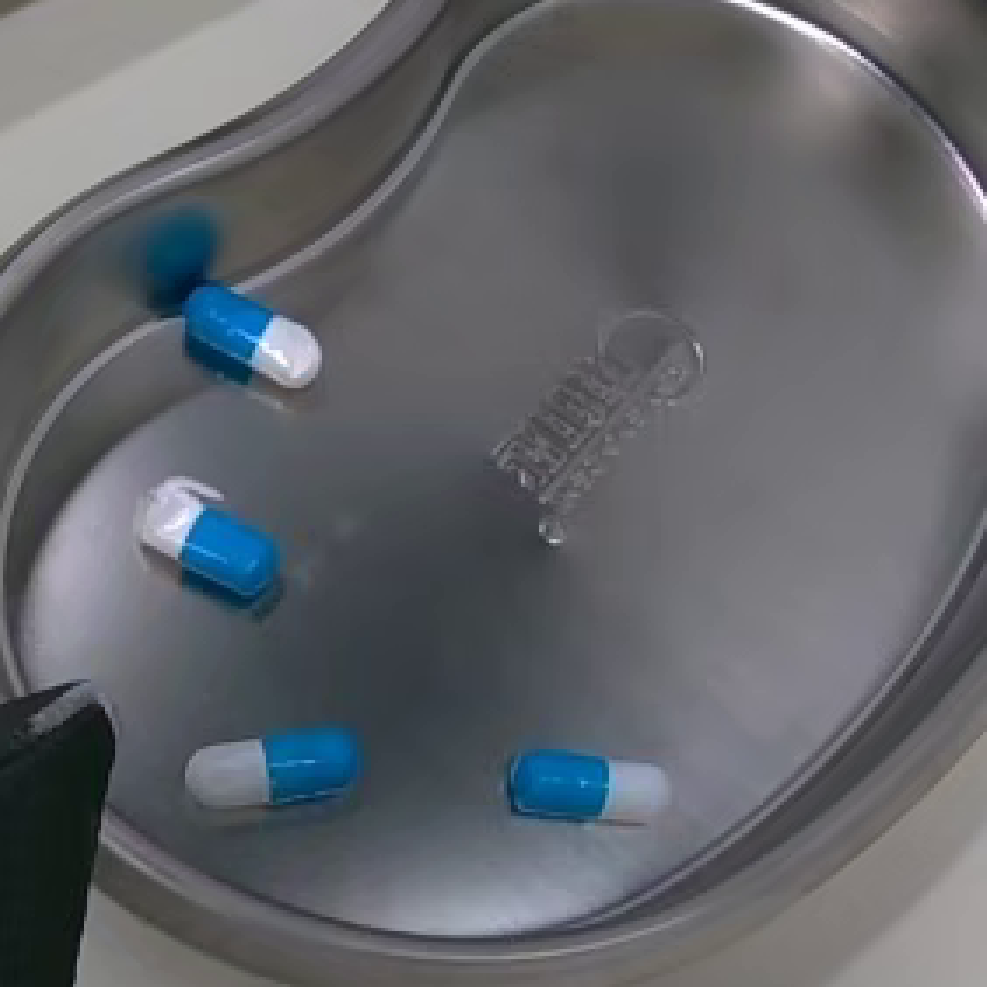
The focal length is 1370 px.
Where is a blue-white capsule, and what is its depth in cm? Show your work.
Location: (547, 778)
Opposite edges: (508, 778), (671, 796)
Span in pixels = √((671 - 508)² + (796 - 778)²) = 164 px
True span ≈ 2.0 cm
Distance from the camera = focal length · true span / span in pixels = 1370 · 2.0 / 164 = 16.7 cm
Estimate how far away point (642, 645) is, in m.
0.174
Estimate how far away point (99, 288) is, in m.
0.161
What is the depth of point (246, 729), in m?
0.159
